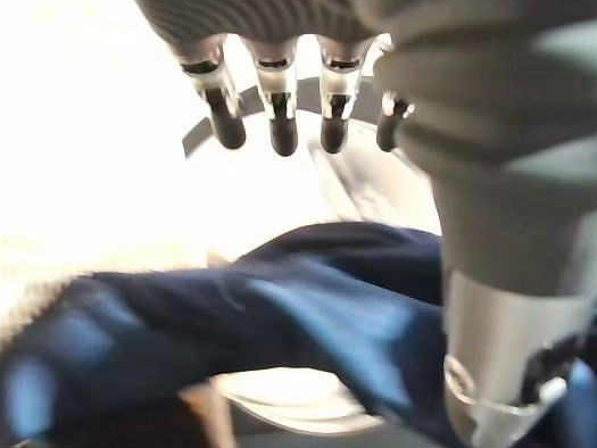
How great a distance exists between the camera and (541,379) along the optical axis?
0.227 feet

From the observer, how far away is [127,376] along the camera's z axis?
158 millimetres

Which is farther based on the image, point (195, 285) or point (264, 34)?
point (195, 285)

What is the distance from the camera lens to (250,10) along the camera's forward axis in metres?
0.071

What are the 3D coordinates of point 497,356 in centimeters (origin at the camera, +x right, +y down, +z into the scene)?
(3.9, 2.6, 6.9)

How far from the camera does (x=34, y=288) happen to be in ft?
0.687

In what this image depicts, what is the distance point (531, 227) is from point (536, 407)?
0.148ft

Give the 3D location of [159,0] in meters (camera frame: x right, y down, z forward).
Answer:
(-0.027, -0.043, 0.072)

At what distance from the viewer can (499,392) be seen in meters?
0.073

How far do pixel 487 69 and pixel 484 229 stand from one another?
2.4 cm

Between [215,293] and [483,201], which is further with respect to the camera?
[215,293]

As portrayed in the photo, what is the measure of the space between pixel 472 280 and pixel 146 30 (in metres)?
0.336

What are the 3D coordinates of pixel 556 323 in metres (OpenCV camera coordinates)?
(0.044, 0.017, 0.061)

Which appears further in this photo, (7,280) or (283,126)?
(7,280)

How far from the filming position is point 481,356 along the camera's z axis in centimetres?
7.1

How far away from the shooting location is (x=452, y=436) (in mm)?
111

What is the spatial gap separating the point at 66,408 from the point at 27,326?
0.046m

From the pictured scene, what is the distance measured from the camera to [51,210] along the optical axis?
23.5cm

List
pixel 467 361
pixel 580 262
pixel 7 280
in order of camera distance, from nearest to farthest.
pixel 580 262
pixel 467 361
pixel 7 280

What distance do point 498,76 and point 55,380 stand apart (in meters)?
0.194

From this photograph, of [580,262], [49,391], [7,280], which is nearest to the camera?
[580,262]

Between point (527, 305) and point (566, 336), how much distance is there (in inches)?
0.42

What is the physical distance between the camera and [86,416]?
0.159m
